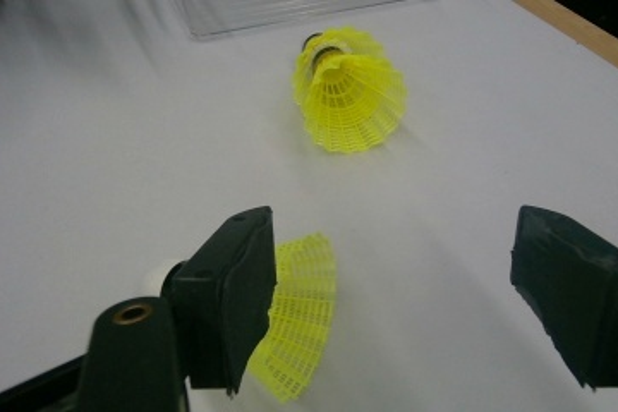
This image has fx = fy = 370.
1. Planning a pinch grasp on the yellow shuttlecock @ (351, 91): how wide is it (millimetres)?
63 millimetres
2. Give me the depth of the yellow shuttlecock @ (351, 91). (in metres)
0.252 metres
